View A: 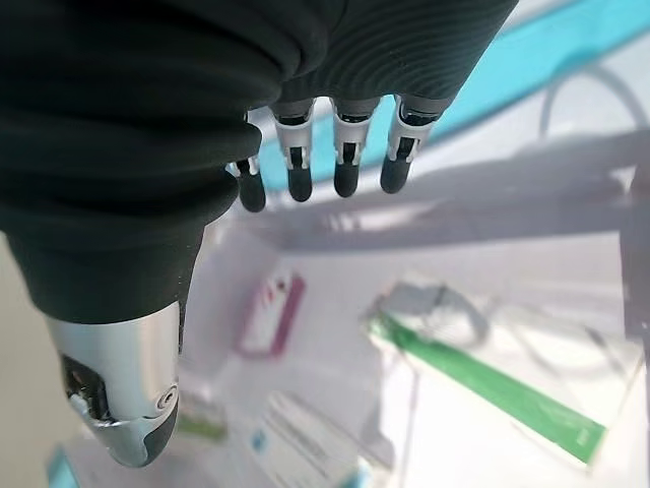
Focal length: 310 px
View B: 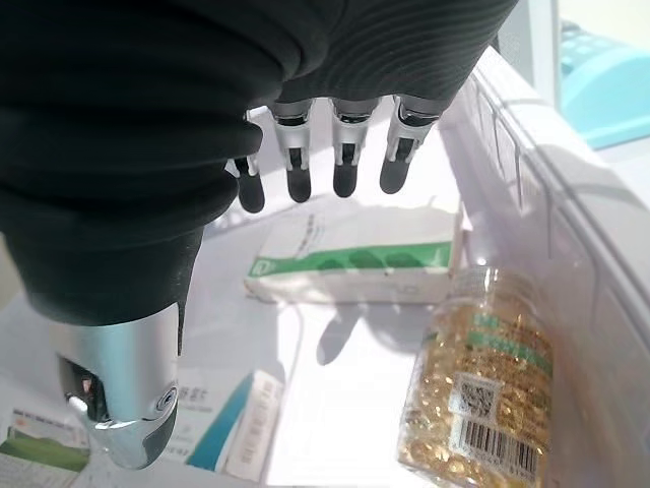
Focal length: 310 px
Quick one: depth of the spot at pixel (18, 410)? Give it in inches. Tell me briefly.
Maybe 10.7 inches.
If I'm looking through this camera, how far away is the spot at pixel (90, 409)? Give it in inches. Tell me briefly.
Roughly 2.8 inches from the viewpoint.
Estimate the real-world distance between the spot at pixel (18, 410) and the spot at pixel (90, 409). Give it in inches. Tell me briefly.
Estimated: 12.3 inches.
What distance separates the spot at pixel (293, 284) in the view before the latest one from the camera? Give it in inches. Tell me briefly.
Looks like 15.4 inches.
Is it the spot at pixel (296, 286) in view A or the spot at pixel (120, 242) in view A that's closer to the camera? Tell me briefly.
The spot at pixel (120, 242) in view A is nearer the lens.
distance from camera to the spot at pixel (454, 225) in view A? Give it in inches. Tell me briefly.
Estimated at 12.0 inches.
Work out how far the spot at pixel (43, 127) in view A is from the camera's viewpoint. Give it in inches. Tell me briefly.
That's 1.7 inches.
